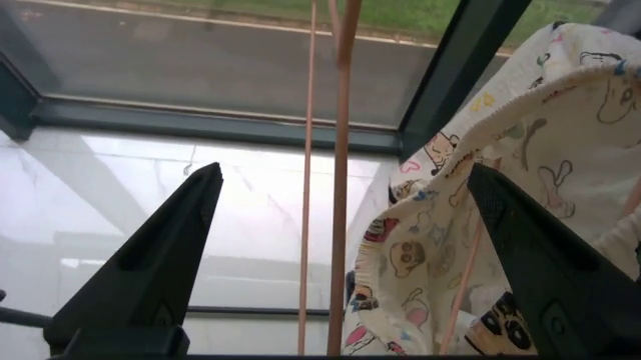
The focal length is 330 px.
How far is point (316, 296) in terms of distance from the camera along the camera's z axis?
1050 millimetres

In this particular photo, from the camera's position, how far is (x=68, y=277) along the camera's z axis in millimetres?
968

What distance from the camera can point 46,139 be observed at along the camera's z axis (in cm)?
111.4

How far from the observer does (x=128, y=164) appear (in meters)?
1.138

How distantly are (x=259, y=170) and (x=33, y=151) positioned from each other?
2.517ft

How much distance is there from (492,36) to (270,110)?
2.351ft

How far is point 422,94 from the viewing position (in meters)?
1.097

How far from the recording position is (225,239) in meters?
1.086

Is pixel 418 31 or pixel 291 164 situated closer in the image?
pixel 418 31

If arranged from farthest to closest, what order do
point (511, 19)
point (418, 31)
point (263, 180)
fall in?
point (263, 180) → point (418, 31) → point (511, 19)

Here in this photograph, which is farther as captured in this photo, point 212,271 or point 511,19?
point 212,271

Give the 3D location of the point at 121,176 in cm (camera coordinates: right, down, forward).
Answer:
(-68.4, -1.4, 111.8)

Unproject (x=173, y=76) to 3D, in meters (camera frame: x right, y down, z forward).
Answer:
(-0.463, -0.332, 1.030)

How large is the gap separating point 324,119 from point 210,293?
2.326 feet

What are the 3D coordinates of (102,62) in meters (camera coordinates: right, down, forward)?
(-0.658, -0.360, 0.977)

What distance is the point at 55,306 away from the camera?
0.933 metres

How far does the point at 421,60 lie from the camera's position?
3.329 feet

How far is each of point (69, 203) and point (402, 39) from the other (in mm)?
1171

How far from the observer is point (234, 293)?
1.024 m

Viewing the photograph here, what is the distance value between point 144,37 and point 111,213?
1.874ft

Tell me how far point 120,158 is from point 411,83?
104.0 cm

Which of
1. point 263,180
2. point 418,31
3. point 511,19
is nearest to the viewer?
point 511,19
